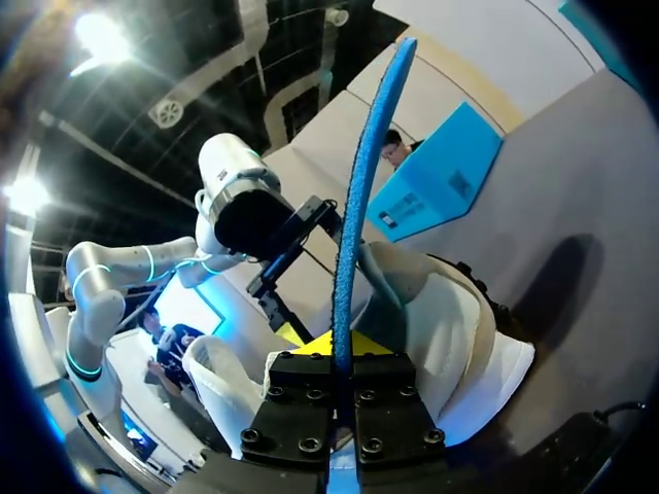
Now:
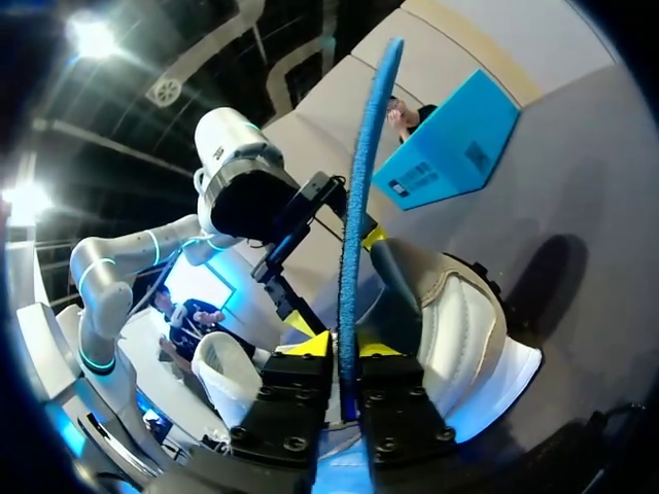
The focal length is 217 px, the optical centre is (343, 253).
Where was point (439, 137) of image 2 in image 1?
[424, 167]
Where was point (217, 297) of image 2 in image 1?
[207, 325]
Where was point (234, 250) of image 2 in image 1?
[224, 277]
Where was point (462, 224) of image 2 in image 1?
[448, 249]
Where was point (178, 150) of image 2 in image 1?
[174, 175]
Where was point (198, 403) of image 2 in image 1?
[182, 428]
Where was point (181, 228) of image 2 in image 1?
[177, 249]
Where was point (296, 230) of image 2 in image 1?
[289, 249]
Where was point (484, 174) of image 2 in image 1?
[467, 201]
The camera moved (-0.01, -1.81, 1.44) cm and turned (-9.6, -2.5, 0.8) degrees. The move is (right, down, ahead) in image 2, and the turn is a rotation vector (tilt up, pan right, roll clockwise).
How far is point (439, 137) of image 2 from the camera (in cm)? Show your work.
Match in image 1: (424, 167)
Lens distortion: too large to triangulate
Depth ~ 27.7 cm
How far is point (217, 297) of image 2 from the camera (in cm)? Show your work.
Match in image 1: (207, 325)
Lens distortion: too large to triangulate
Depth ~ 173.0 cm
